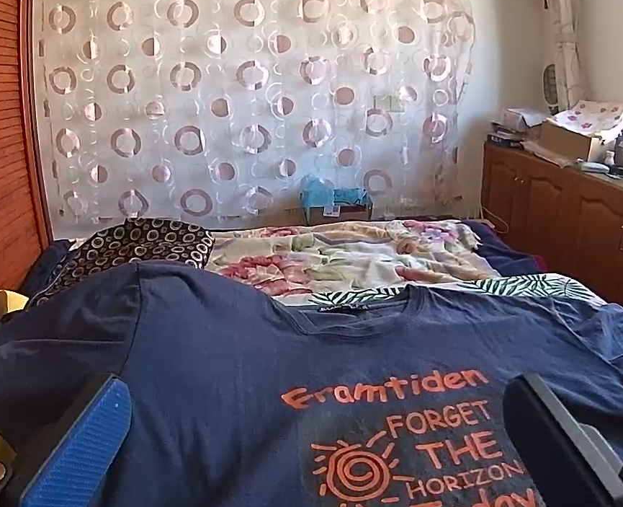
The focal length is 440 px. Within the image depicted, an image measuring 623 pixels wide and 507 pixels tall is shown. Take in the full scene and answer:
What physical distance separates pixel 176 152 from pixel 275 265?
42.49 inches

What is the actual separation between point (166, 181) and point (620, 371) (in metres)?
2.032

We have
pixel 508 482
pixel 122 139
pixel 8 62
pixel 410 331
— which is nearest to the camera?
pixel 508 482

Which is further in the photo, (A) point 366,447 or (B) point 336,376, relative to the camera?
(B) point 336,376

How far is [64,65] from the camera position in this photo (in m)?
1.786

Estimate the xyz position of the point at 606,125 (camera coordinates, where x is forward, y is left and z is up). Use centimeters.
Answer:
(161.9, -130.8, 57.0)

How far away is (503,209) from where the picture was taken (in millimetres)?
2108

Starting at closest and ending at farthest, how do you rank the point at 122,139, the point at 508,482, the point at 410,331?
1. the point at 508,482
2. the point at 410,331
3. the point at 122,139

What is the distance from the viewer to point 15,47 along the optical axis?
915 millimetres

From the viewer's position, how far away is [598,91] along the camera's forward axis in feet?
5.770

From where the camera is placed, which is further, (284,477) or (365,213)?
(365,213)

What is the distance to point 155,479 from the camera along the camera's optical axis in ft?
0.885

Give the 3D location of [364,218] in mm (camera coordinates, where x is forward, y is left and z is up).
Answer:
(2021, -242, 160)

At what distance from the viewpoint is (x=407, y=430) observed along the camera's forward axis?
0.328 m

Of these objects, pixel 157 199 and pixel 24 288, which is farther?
pixel 157 199

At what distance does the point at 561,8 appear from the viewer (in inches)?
67.73

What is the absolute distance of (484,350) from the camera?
16.70 inches

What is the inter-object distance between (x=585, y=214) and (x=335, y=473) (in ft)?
5.554

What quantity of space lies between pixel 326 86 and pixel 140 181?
100.4 cm

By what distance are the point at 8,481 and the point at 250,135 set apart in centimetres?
209.2

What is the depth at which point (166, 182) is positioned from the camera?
81.32 inches

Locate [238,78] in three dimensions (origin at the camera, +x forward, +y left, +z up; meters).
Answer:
(1.955, 0.339, 0.814)

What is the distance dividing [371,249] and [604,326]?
924 millimetres
